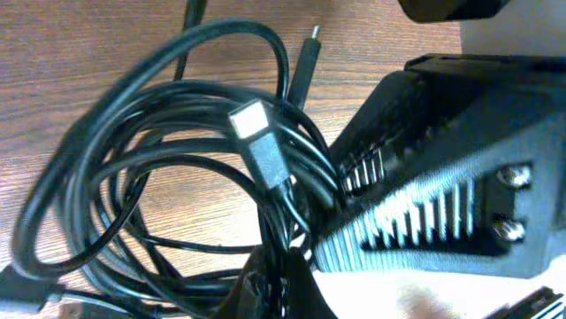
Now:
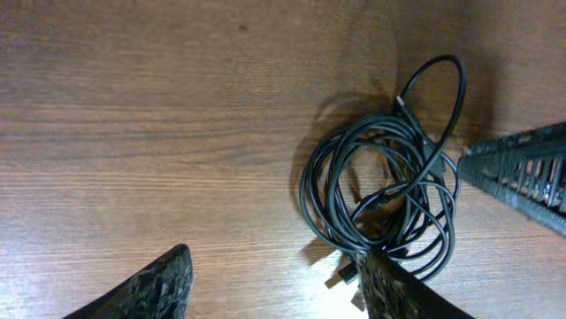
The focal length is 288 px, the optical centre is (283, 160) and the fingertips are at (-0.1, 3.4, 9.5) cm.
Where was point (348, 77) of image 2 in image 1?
[166, 32]
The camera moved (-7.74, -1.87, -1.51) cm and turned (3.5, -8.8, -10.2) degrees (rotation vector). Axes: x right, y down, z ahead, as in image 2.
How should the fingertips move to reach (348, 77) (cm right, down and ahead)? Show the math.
Same point in image 1: (166, 32)
Lens distortion: small
Without the rotation = (166, 32) rotated by (-3.5, 8.8, 10.2) degrees = (238, 44)
Disparity in x = 238 - 348 = -110 px
Pixels from centre = 238 - 283 = -45 px
Depth = (focal length * move right - pixels from centre * move ahead) / disparity = (288 * (-7.74) - (-45) * (-1.51)) / (-110) = (-2229.12 - 67.95) / (-110) = -2297.07 / (-110) = 20.9 cm
Right of the camera = (x - centre x) * depth / focal length = (348 - 283) * 20.9 / 288 = 4.7 cm
Down from the camera = (y - centre y) * depth / focal length = (77 - 160) * 20.9 / 288 = -6.0 cm
Offset = (right, down, depth) - fingertips = (4.7, -6.0, 20.9) - (-0.1, 3.4, 9.5) = (4.8, -9.4, 11.4) cm
Would the fingertips close on that exact spot? no
